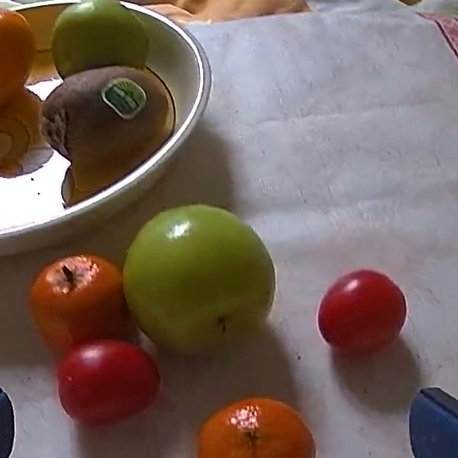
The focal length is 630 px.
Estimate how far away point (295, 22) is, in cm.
39.4
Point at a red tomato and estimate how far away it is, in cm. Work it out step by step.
Position in the image: (108, 381)
Opposite edges: (57, 389), (159, 373)
Size in pixels = sqrt((159 - 57)^2 + (389 - 373)^2) = 103 px
True size: about 3.6 cm
Depth = focal length * true size / size in pixels = 630 * 3.6 / 103 = 22.0 cm
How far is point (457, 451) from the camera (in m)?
0.107
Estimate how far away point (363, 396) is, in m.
0.223
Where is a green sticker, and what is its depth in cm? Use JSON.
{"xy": [124, 96], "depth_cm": 27.6}
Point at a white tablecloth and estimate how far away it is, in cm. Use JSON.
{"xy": [369, 148], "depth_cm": 31.0}
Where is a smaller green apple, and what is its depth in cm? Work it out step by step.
Position in the image: (100, 35)
Opposite edges: (50, 42), (146, 30)
Size in pixels = sqrt((146 - 50)^2 + (42 - 30)^2) = 97 px
True size: about 5.1 cm
Depth = focal length * true size / size in pixels = 630 * 5.1 / 97 = 33.1 cm
